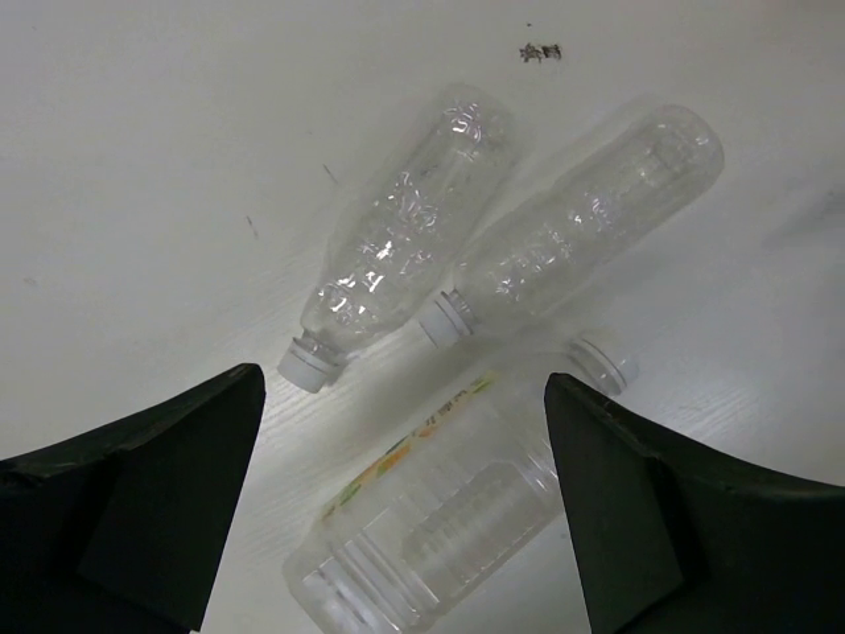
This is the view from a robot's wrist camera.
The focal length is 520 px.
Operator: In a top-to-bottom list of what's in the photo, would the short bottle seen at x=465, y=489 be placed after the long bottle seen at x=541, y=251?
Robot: yes
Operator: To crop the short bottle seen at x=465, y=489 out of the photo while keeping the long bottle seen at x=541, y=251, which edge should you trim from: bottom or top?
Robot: bottom
